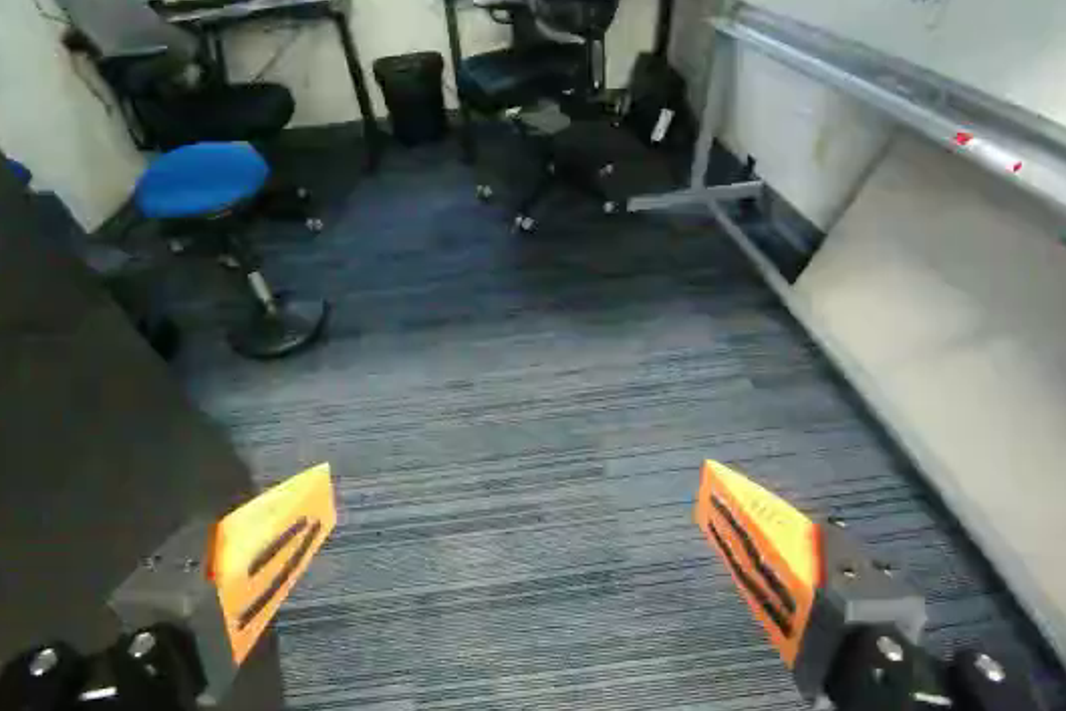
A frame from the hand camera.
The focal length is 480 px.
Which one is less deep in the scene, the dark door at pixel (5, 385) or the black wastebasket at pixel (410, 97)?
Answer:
the dark door
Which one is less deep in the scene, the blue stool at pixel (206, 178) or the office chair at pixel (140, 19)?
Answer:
the blue stool
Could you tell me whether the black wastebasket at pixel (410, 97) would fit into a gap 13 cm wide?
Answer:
no
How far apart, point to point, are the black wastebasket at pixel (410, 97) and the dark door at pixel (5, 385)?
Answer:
~257 cm
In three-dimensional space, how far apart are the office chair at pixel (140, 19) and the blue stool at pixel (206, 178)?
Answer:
~112 cm
